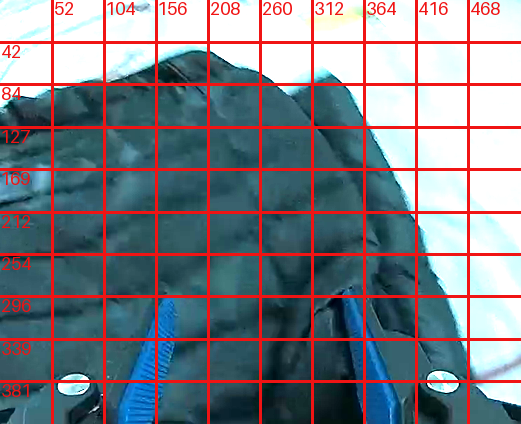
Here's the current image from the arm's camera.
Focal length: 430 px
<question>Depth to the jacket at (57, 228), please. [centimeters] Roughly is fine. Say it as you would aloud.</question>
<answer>Twenty centimetres</answer>
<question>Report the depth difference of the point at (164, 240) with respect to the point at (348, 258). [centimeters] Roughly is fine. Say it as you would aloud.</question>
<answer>Three centimetres</answer>
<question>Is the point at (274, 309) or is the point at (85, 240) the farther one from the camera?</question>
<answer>The point at (85, 240)</answer>
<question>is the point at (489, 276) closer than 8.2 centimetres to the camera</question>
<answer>No</answer>
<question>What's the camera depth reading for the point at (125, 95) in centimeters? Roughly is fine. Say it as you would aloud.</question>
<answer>Twenty-nine centimetres</answer>
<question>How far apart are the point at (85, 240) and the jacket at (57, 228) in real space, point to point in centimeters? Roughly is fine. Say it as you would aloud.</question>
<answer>Two centimetres</answer>
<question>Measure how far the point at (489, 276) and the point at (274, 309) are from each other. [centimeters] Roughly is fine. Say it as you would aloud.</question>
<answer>Eleven centimetres</answer>
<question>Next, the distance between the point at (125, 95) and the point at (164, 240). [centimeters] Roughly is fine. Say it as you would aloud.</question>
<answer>Fifteen centimetres</answer>
